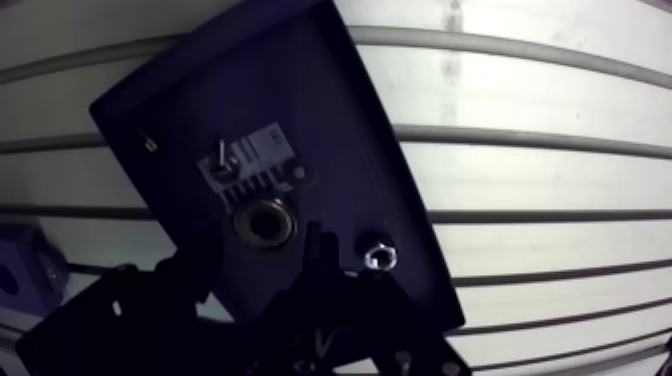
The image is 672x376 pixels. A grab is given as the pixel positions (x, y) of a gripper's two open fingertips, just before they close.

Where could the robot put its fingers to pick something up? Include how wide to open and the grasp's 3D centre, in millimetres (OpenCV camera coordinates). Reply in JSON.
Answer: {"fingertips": [[202, 167], [246, 152]], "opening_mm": 26, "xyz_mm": [-56, -20, 192]}

